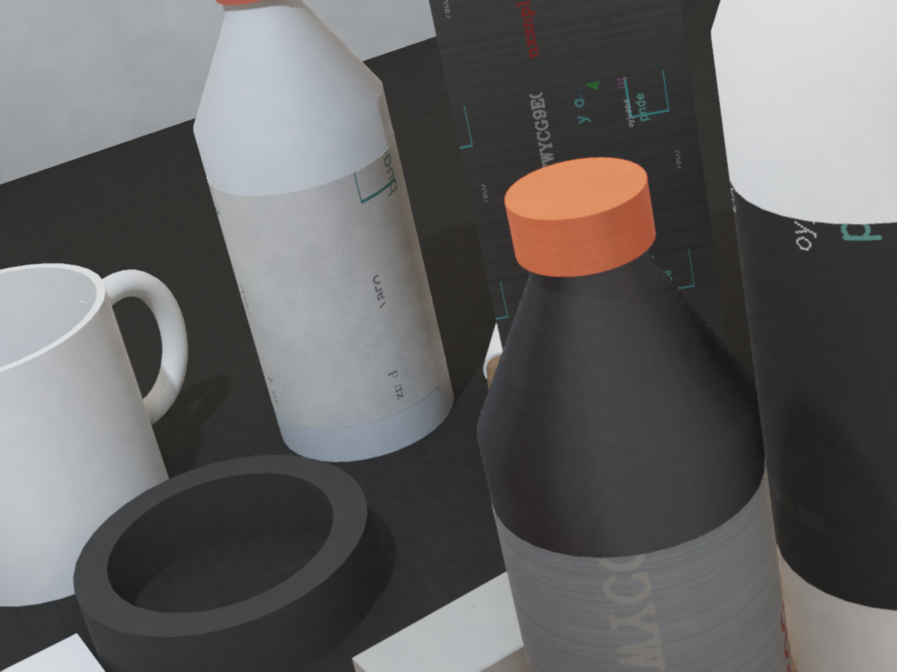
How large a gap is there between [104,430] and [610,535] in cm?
26.3

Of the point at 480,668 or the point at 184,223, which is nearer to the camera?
the point at 480,668

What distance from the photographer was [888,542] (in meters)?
0.413

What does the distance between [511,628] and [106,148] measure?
57.8 cm

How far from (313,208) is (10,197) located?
0.422m

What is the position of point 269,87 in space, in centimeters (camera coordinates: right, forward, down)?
(-6.0, 55.8, -8.3)

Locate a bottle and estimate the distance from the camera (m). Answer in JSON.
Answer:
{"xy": [625, 450], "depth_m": 0.345}

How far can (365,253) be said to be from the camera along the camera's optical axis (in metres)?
0.582

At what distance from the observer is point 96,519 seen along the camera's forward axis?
571mm

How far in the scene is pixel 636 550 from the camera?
0.353 meters

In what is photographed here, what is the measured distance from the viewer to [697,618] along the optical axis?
0.363 metres

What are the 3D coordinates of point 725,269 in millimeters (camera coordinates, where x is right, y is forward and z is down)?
(115, 692, -28)

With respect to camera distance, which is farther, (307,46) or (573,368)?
(307,46)

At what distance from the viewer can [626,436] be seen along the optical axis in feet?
1.131

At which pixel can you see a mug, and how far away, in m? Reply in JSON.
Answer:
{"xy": [74, 416], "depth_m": 0.555}

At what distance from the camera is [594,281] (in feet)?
1.125

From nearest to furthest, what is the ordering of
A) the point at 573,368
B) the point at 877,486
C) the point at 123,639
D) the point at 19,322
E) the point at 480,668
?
the point at 573,368 → the point at 877,486 → the point at 480,668 → the point at 123,639 → the point at 19,322

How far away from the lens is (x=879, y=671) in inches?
17.16

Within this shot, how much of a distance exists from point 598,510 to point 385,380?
26.2 cm
